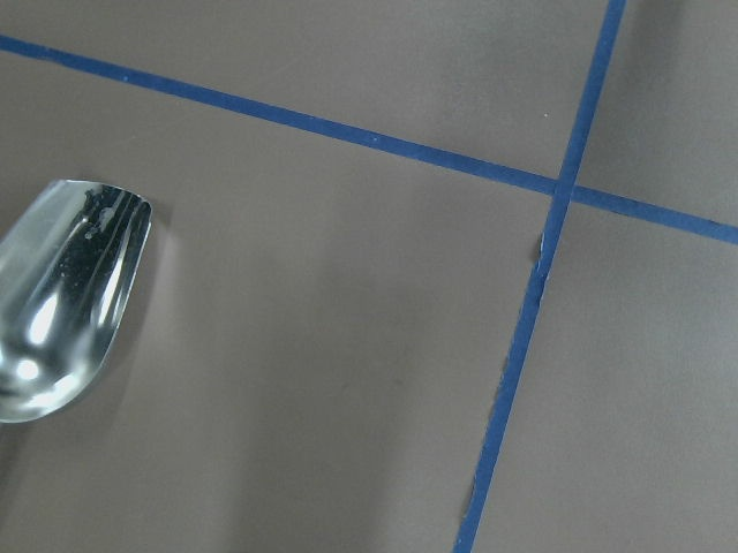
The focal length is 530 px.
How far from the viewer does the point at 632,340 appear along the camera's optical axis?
31.2 centimetres

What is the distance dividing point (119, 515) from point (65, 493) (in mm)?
38

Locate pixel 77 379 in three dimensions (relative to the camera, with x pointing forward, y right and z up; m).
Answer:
(0.320, -0.176, -0.063)

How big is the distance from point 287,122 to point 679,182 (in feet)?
0.79

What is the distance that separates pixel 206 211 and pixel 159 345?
89 millimetres

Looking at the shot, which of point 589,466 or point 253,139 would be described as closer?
point 589,466

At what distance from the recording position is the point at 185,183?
1.115 feet

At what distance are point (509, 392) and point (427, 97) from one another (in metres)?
0.19

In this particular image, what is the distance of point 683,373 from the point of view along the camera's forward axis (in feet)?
1.01

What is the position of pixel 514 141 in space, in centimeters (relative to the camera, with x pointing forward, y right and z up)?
(32.5, 8.8, 8.2)

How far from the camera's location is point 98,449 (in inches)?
13.07

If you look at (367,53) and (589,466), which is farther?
(367,53)

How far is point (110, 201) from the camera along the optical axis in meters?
0.33

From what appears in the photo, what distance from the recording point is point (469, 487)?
31.3cm

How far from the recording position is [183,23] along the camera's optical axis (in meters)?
0.35

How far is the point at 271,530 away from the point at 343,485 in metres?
0.05

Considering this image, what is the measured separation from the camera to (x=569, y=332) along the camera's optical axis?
31.5cm

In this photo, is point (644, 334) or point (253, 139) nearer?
point (644, 334)

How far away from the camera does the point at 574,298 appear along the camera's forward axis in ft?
1.04

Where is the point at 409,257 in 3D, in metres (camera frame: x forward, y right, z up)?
(0.326, 0.024, 0.011)
